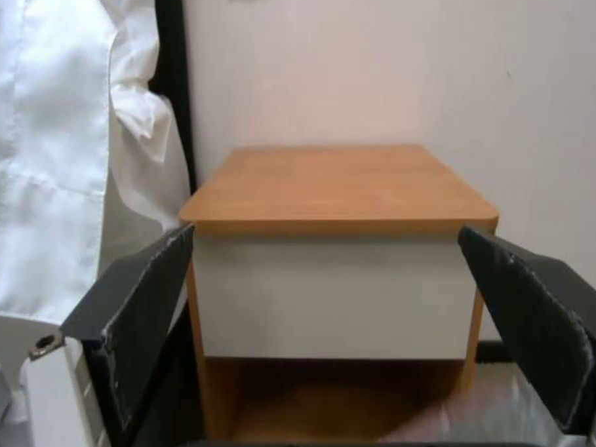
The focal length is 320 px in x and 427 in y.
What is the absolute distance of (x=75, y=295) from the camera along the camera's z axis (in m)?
0.14

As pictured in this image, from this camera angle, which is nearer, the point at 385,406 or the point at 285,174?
the point at 285,174

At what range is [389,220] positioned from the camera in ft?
1.18

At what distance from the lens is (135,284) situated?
86 millimetres

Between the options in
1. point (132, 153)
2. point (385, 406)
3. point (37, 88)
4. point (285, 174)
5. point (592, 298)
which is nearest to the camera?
point (592, 298)

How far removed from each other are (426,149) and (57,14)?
0.66 meters

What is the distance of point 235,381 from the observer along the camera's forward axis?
0.61m

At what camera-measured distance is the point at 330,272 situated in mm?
395

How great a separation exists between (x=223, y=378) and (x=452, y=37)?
0.64 meters

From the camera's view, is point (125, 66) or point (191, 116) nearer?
point (125, 66)

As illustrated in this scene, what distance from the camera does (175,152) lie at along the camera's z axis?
55.5 cm

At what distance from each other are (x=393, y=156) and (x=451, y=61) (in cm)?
19.8

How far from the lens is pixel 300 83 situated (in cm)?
65.1

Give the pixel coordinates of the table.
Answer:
(339, 183)

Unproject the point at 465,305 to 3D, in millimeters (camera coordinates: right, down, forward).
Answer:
(210, 77, 400)

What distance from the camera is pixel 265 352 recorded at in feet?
1.43

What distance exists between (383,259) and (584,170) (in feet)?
1.94

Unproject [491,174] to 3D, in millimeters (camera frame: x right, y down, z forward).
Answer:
(415, -80, 684)
